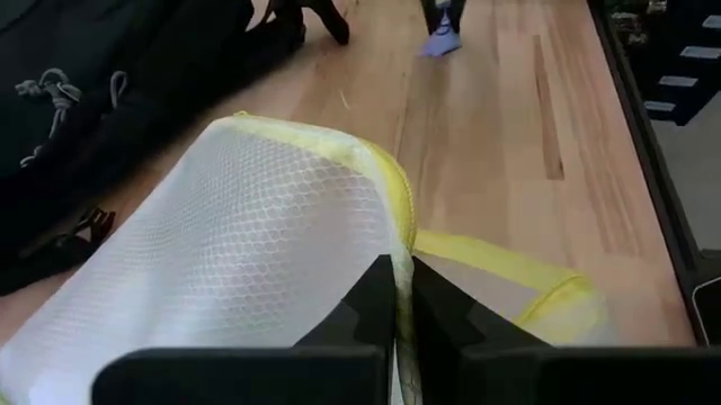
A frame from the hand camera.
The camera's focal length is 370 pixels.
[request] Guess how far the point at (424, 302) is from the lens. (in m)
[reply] 0.075 m from the camera.
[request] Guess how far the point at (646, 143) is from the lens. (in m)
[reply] 0.309 m from the camera.
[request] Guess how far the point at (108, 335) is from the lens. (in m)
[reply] 0.200 m from the camera.
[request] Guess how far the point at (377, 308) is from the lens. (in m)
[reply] 0.070 m from the camera.
